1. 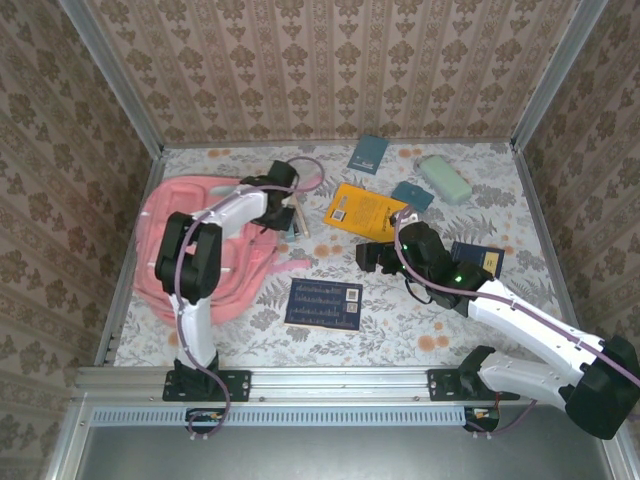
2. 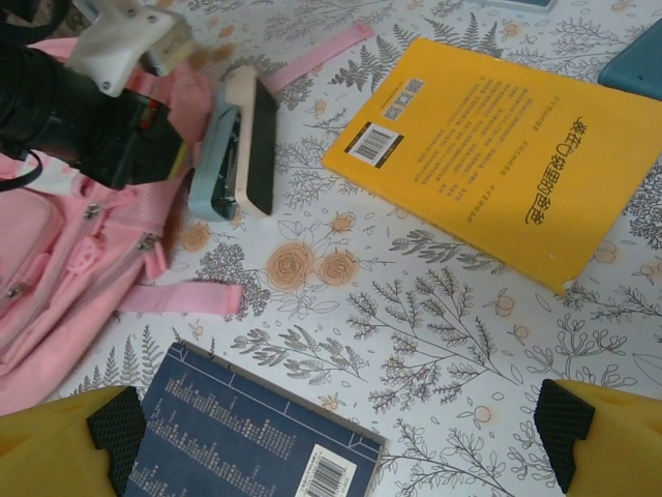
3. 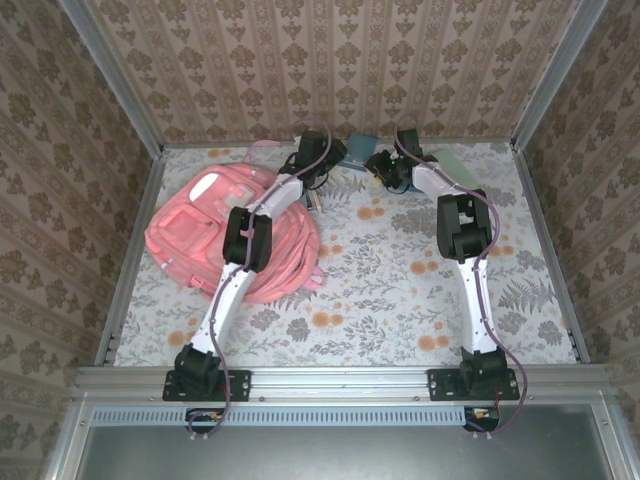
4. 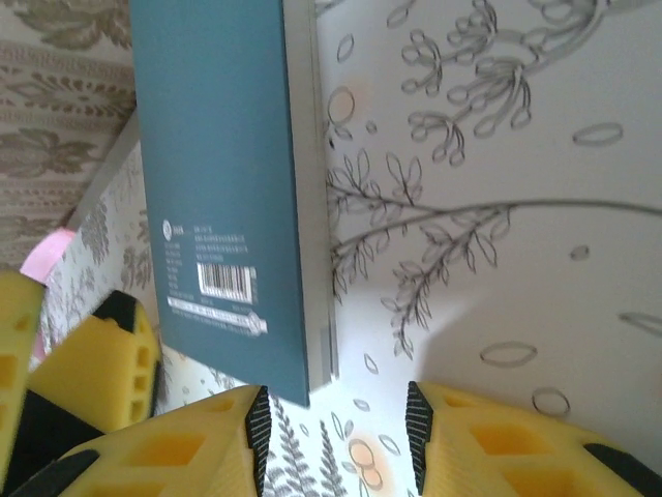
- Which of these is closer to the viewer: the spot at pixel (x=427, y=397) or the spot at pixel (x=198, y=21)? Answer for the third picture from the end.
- The spot at pixel (x=427, y=397)
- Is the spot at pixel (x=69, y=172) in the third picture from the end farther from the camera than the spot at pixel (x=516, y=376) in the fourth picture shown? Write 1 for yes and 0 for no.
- 1
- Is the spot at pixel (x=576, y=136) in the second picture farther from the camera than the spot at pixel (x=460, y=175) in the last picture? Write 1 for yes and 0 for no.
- 1
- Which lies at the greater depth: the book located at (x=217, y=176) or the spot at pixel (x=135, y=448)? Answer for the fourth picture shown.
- The book located at (x=217, y=176)
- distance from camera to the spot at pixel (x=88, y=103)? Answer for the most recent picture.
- Approx. 22.4 centimetres
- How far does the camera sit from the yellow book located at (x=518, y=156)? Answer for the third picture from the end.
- Approx. 28.0 centimetres
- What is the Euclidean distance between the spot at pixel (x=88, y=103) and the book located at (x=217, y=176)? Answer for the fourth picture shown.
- Approx. 15.7 centimetres
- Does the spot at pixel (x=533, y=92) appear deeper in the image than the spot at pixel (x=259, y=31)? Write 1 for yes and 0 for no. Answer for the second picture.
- 0
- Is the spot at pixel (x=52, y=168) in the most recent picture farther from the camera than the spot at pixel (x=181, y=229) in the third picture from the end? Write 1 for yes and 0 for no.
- 0
